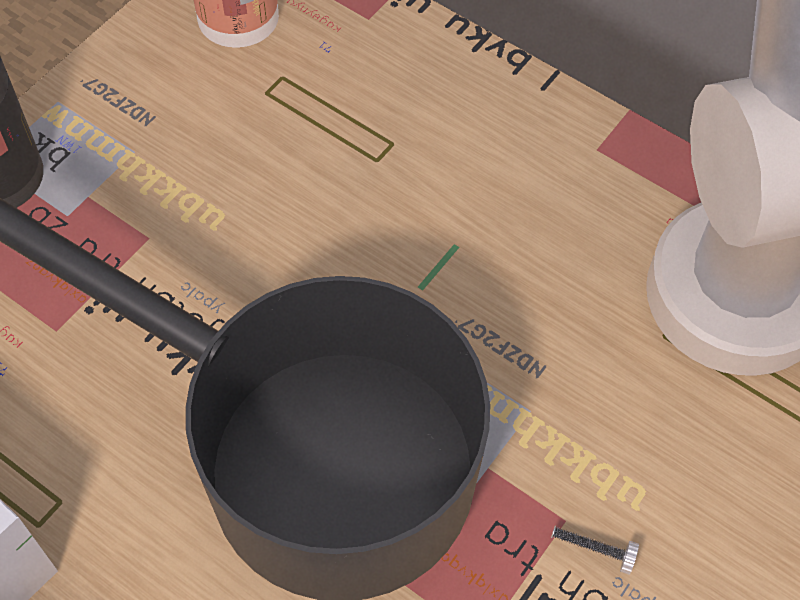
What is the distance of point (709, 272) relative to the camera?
31.00 inches

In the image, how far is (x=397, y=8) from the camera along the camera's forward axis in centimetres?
97.0

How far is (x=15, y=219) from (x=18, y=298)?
0.125m

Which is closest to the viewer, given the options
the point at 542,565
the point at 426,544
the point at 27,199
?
the point at 426,544

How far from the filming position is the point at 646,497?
0.772 metres

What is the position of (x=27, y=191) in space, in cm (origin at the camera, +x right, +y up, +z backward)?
(-26.0, 7.6, -87.1)

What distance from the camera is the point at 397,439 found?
785 mm

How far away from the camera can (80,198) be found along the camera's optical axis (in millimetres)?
879

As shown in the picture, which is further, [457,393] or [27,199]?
[27,199]

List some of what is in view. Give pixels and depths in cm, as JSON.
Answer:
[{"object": "pot", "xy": [314, 419], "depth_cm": 79.2}]

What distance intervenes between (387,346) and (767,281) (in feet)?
0.779

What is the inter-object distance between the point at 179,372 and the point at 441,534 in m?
0.217

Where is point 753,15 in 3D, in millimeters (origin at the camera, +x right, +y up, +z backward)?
(329, 265, -1162)

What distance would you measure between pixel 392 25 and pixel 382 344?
29.2 centimetres

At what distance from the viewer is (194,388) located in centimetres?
70.2

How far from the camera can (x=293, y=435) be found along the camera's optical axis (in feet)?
2.579

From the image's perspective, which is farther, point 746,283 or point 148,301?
point 746,283

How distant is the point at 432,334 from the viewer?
29.51 inches
